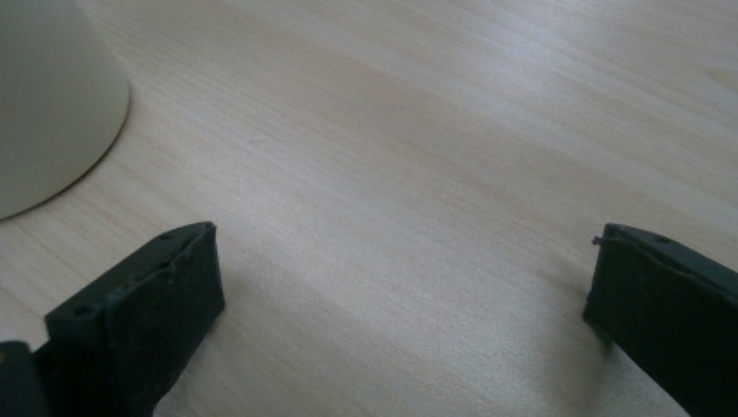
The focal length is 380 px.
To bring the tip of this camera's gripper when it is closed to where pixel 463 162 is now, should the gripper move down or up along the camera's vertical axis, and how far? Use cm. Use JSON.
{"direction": "up", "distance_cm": 2.1}

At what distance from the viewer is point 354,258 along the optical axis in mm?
103

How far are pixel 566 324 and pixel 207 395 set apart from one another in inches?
3.52

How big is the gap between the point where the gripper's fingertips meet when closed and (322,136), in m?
0.039

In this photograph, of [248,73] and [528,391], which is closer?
[528,391]

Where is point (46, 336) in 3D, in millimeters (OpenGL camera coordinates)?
(-79, -31, -92)

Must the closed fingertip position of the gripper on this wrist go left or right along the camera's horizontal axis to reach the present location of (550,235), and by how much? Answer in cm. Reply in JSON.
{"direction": "right", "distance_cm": 4.3}

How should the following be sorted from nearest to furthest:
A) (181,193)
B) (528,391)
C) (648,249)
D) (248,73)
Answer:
1. (648,249)
2. (528,391)
3. (181,193)
4. (248,73)

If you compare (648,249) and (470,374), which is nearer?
(648,249)

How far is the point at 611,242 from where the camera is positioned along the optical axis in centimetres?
7.5

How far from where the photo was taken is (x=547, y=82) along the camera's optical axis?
0.133 m

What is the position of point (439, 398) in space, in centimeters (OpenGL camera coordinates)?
(1.7, -4.5, -8.8)

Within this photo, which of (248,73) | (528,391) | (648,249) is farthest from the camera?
(248,73)

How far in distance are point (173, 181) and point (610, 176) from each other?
0.133 meters

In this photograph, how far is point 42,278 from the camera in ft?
0.328

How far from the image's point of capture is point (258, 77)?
133mm

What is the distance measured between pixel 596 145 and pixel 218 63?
132 millimetres

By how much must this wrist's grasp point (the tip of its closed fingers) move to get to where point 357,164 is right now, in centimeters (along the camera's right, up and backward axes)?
(-1.2, 2.0, -0.5)

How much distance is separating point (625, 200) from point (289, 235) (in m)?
0.099

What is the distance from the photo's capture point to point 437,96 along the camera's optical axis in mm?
129

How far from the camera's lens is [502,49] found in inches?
5.51

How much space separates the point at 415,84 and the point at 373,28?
0.032 metres

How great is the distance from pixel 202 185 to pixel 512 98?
0.105 m

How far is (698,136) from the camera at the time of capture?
4.80 inches

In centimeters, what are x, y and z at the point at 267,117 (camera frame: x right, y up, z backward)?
(-3.3, 3.0, -12.5)

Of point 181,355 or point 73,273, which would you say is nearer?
point 181,355

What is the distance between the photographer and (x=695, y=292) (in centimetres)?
6.0
